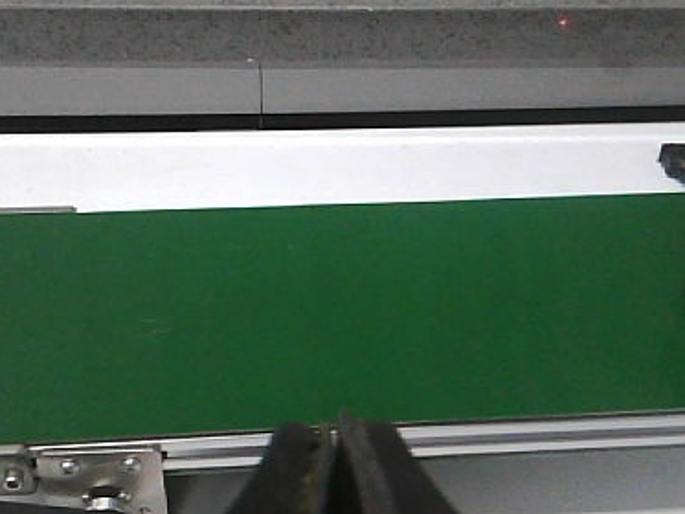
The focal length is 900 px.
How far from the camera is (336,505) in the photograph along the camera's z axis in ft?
0.35

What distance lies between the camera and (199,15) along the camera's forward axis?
59.5 centimetres

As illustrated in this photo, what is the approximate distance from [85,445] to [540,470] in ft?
0.72

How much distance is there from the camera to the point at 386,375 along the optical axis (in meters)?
0.39

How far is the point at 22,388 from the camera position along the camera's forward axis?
379 millimetres

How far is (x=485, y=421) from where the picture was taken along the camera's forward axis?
1.238 ft

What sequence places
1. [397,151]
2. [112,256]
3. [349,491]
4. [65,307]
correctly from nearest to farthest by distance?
[349,491] < [65,307] < [112,256] < [397,151]

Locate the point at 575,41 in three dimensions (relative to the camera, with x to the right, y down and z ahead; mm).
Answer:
(161, -149, 631)

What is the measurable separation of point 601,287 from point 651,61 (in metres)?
0.28

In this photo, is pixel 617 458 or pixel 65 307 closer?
pixel 65 307

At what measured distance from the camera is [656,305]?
0.43 metres

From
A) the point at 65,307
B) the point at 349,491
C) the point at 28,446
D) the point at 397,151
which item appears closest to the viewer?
the point at 349,491

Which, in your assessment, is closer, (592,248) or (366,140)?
(592,248)

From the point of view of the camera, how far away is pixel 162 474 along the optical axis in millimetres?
372

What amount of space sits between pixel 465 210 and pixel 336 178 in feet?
0.50

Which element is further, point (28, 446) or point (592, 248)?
point (592, 248)

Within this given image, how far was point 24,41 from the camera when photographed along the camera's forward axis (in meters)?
0.60

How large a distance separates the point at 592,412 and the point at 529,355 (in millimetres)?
38

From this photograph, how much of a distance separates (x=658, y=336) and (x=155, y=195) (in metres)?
0.33

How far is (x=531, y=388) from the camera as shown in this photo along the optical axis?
39.0 centimetres

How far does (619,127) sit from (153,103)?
343 millimetres

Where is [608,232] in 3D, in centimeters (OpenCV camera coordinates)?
(13.9, -1.3, 47.3)

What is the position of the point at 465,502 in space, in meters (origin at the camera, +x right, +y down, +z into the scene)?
(0.059, 0.117, 0.430)
